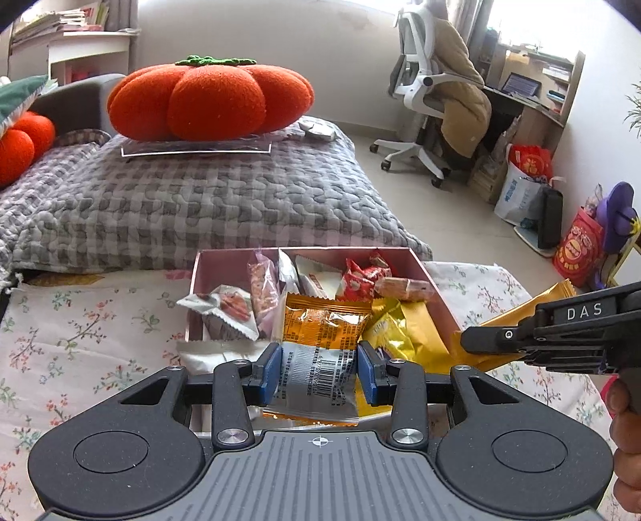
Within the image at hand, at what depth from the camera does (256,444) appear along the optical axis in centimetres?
5.9

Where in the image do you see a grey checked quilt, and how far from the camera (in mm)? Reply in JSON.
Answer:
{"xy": [180, 200], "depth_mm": 314}

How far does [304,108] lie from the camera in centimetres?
42.5

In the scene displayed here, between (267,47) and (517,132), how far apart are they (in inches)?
64.51

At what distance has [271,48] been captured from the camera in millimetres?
1530

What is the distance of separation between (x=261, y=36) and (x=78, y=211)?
189.5 cm

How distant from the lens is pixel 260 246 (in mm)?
338

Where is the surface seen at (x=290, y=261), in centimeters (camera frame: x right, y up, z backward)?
(-3.2, 1.7, -30.2)

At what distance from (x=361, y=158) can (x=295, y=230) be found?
1.51 metres

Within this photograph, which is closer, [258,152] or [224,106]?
[224,106]

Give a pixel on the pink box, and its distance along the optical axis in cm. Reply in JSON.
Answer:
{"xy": [236, 265], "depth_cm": 30.8}

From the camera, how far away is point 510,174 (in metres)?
1.36

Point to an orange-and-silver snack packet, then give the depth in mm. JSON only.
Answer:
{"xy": [321, 349], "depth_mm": 147}

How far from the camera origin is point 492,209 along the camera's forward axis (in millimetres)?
1559

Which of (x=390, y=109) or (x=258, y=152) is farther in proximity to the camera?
(x=390, y=109)

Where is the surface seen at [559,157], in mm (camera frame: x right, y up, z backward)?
(1413, 711, -1249)

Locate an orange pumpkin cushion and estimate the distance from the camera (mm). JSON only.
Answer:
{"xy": [208, 100], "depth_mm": 317}

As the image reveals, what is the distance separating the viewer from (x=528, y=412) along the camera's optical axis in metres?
0.06

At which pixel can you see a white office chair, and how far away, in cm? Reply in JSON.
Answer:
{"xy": [425, 92], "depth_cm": 124.9}

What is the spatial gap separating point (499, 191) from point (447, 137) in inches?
18.89

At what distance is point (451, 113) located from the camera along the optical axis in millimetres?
1311

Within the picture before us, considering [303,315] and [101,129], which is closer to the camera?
[303,315]
